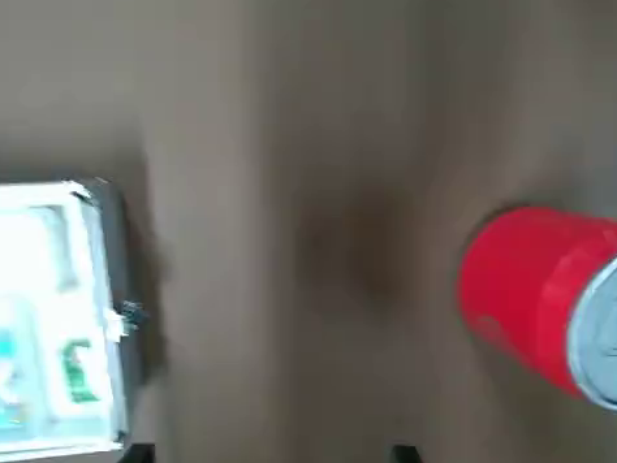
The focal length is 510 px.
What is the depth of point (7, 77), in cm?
49.4
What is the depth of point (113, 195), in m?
0.522
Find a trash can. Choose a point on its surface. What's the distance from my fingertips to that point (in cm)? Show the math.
Where the fingertips would meet: pixel (276, 461), depth ≈ 15.6 cm
Trash can: pixel (574, 319), depth ≈ 44.9 cm
Forward = object depth − fingertip depth = 44.9 − 15.6 = 29.3 cm
Right of the fingertips ≈ 25.1 cm
Down from the fingertips ≈ -3.1 cm
Distance = √(forward² + right² + down²) = √(29.3² + 25.1² + (-3.1)²) = 38.7 cm
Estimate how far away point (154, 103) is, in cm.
52.2
